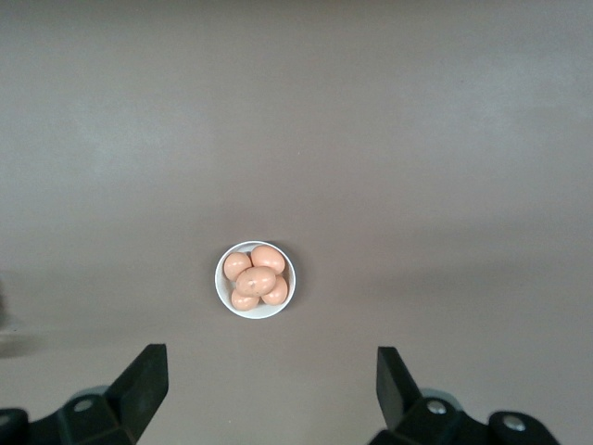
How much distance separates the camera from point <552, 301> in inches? It's 22.5 in away.
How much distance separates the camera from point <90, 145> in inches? It's 21.2 in away.
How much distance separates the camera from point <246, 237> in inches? It's 22.0 in away.
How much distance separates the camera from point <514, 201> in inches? It's 21.7 in away.
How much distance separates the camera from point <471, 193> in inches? It's 21.6 in away.
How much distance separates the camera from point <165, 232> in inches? It's 22.0 in away.
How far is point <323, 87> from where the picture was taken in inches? 20.7 in.
